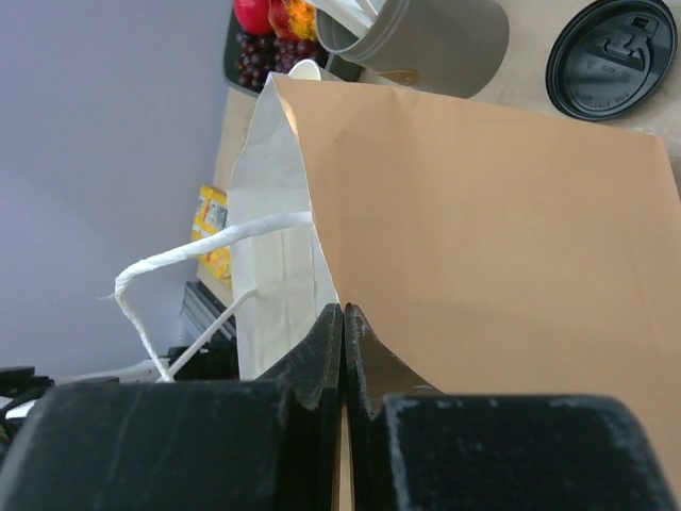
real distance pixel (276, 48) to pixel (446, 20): 40.6 centimeters
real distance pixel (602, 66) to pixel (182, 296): 94.7 centimeters
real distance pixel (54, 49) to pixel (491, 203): 83.0 centimeters
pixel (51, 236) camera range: 79.8 centimeters
